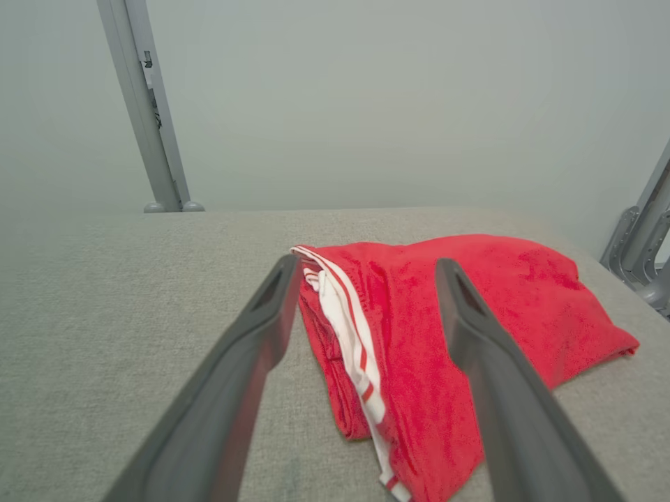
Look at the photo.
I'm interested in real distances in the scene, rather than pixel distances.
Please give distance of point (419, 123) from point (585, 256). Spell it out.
Thirty-seven centimetres.

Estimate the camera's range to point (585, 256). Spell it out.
Thirty-four centimetres.

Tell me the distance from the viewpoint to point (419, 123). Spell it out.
Sixty centimetres.

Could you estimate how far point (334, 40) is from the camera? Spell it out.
Fifty-three centimetres.

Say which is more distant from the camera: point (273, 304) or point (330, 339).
Point (330, 339).

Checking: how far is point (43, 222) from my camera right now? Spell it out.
Thirty-eight centimetres.

